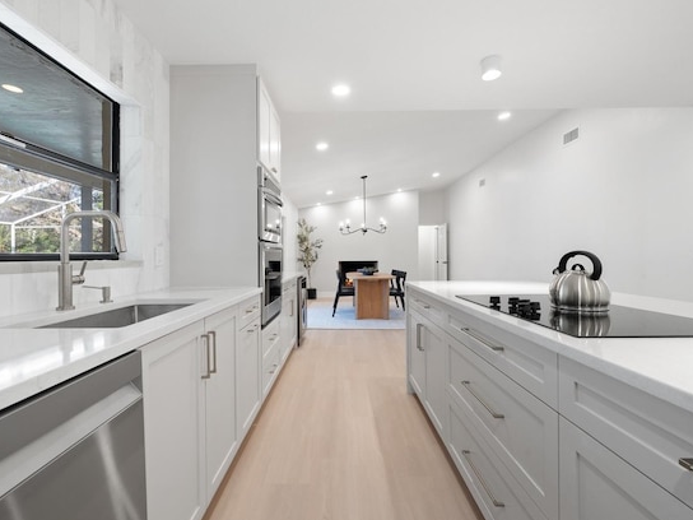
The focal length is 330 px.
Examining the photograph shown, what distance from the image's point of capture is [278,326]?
9.69ft

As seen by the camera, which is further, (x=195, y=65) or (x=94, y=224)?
(x=195, y=65)

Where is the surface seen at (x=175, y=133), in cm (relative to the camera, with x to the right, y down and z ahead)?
(-124, -91, 239)

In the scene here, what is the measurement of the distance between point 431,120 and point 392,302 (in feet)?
16.0

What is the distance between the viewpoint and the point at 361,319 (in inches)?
239

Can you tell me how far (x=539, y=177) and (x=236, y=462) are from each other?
4.93 metres

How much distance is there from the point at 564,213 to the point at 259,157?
3756 millimetres

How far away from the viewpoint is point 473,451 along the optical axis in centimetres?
144

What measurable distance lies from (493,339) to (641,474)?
624 millimetres

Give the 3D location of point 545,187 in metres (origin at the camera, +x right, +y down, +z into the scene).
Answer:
(2.70, -0.97, 4.54)

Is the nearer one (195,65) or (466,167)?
(195,65)

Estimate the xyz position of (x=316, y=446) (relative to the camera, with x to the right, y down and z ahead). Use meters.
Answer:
(-0.18, 1.12, 1.99)

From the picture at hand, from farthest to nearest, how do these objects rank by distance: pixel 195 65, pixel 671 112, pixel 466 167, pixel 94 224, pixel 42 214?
pixel 466 167 > pixel 671 112 > pixel 195 65 > pixel 94 224 > pixel 42 214

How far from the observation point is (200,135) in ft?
7.88

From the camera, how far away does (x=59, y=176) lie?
5.20ft

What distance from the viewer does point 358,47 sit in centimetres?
219

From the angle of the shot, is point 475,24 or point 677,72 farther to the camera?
point 677,72

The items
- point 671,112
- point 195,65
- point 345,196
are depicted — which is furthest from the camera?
point 345,196

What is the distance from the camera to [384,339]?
15.2 feet

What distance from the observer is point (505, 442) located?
3.80 ft

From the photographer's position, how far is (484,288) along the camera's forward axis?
2.21 m

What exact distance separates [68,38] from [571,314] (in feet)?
7.87

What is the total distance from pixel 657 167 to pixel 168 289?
167 inches
